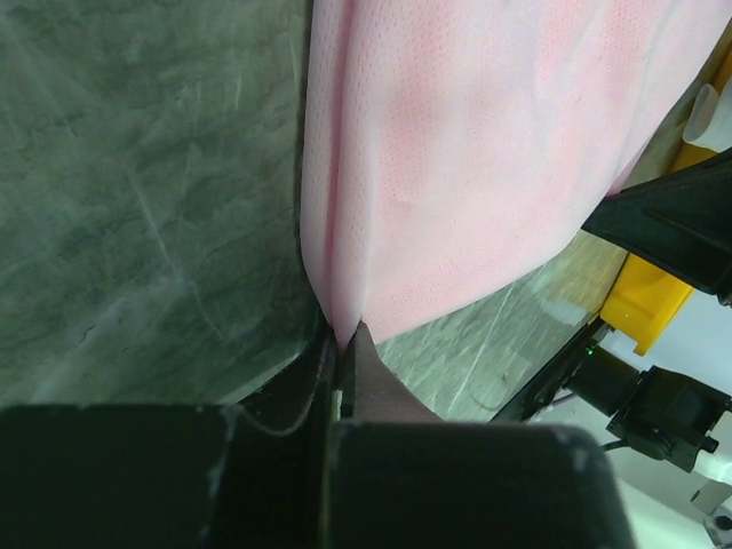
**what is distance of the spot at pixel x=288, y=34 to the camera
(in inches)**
3.5in, roughly.

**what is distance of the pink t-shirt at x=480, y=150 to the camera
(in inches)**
5.6in, roughly.

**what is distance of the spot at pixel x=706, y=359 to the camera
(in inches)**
27.5in, roughly.

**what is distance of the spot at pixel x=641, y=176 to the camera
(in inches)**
13.2in, roughly.

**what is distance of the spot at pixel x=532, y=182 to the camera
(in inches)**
7.0in, roughly.

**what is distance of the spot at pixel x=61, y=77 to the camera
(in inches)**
2.7in, roughly.

